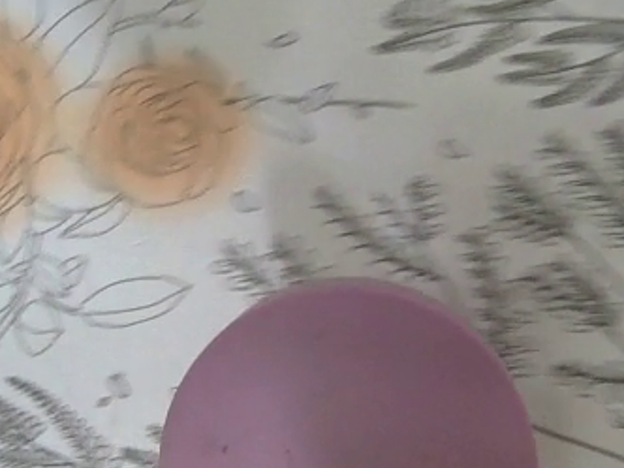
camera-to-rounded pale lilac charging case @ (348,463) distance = 0.074 m
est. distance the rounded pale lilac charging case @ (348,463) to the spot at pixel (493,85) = 0.077 m
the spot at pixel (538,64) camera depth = 0.126 m
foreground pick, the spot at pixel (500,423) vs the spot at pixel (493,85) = The spot at pixel (500,423)
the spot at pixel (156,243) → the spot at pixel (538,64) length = 0.075 m
